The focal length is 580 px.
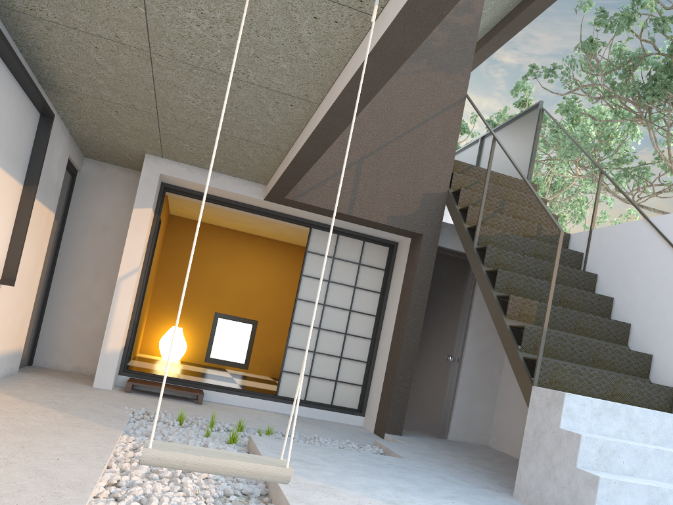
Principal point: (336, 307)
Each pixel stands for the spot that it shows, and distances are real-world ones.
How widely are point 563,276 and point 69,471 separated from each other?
13.5ft

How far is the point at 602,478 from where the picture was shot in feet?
10.1

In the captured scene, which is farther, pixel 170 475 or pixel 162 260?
pixel 162 260

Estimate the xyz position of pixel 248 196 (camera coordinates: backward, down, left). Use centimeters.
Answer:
(-560, -107, 85)

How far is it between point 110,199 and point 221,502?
4240mm

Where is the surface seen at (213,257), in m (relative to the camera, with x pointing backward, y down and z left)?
(-8.61, -0.74, 1.82)

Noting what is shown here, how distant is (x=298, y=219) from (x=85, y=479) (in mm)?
3979

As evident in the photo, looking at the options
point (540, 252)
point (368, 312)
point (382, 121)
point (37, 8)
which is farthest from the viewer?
point (368, 312)

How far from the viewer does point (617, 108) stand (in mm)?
7164

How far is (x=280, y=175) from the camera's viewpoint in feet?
15.3

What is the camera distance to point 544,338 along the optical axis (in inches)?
150

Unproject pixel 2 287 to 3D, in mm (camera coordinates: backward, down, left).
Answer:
(-4236, -144, 2440)

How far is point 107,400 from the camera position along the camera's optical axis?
466cm

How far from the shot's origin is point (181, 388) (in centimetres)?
554

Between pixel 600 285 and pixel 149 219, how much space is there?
13.4 ft

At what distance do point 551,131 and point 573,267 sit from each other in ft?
18.2

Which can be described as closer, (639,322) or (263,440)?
(263,440)

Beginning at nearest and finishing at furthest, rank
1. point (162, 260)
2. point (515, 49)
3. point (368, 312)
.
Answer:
point (368, 312), point (162, 260), point (515, 49)

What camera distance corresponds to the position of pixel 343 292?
6.32 m

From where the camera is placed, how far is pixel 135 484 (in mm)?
2716

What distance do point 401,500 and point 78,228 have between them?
4535 millimetres

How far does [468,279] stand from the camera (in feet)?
20.7

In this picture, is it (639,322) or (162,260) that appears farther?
(162,260)
